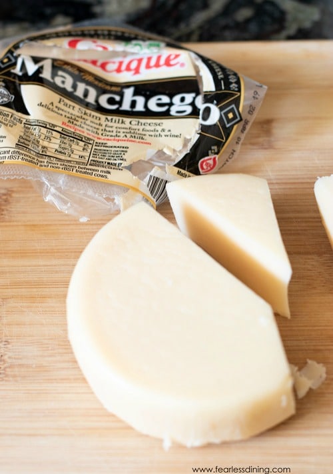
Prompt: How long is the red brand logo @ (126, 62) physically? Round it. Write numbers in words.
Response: six centimetres

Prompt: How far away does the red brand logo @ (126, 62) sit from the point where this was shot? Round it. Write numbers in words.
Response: forty-two centimetres

